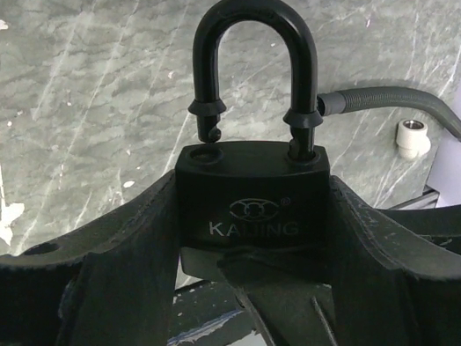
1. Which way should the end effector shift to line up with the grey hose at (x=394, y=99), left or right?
Right, that's it.
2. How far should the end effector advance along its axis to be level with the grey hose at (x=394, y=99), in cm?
25 centimeters more.
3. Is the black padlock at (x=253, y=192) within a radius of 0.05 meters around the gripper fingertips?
yep
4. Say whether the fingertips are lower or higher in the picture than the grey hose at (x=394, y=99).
The fingertips are lower in the picture.
